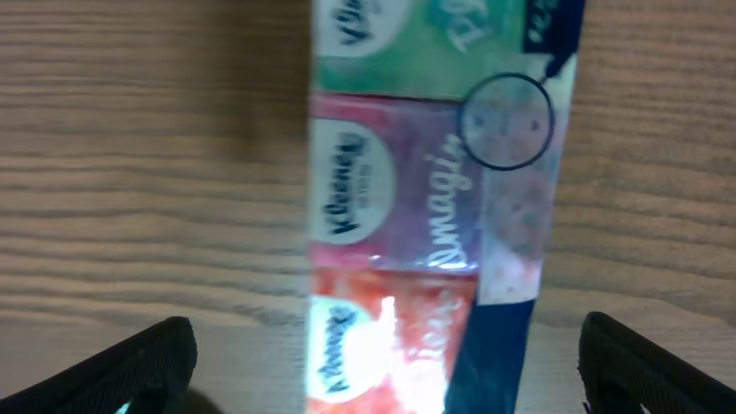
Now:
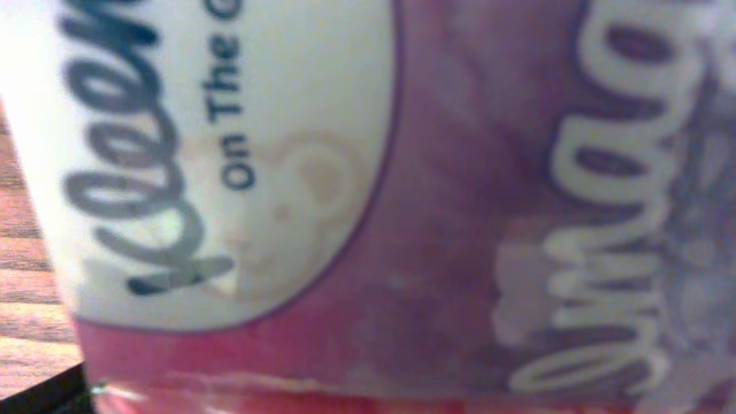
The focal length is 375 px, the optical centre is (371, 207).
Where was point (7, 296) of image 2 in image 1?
[189, 282]
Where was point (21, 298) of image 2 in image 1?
[195, 284]
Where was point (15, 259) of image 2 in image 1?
[199, 261]
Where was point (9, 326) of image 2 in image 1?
[185, 300]
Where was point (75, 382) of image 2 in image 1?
on the gripper
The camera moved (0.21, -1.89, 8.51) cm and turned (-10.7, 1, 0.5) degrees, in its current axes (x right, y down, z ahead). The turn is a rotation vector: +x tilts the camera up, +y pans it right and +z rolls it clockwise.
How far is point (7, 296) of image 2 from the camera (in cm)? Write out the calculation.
Same point in image 1: (189, 282)
Lens distortion: small
Corrected for the turn = (189, 282) rotated by (10.7, -1, -0.5) degrees = (185, 213)
Parallax in x = 185 - 7 = 178 px
Pixels from centre = 185 - 371 = -186 px
Depth = (focal length * move right - pixels from centre * move ahead) / parallax = (375 * 0.21 - (-186) * 8.51) / 178 = (78.75 - (-1582.86)) / 178 = 1661.61 / 178 = 9.3 cm
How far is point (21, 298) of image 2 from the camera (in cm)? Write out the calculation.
Same point in image 1: (195, 284)
Lens distortion: small
Corrected for the turn = (195, 284) rotated by (10.7, -1, -0.5) degrees = (191, 215)
Parallax in x = 191 - 21 = 170 px
Pixels from centre = 191 - 371 = -180 px
Depth = (focal length * move right - pixels from centre * move ahead) / parallax = (375 * 0.21 - (-180) * 8.51) / 170 = (78.75 - (-1531.8)) / 170 = 1610.55 / 170 = 9.5 cm
